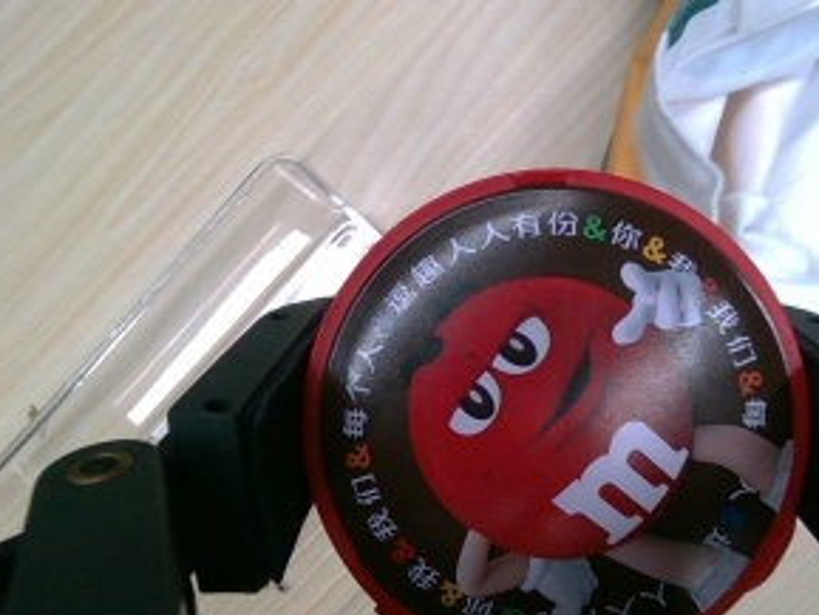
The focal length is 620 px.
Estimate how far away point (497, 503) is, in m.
0.08
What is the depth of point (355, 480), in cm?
8.1
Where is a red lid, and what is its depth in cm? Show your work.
Position in the image: (559, 389)
Opposite edges: (307, 422), (806, 422)
Size in the image = 806 - 307 = 499 px
Physical size ≈ 6.5 cm
Depth = focal length × physical size / size in the image = 620 × 6.5 / 499 = 8.1 cm
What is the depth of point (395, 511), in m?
0.08
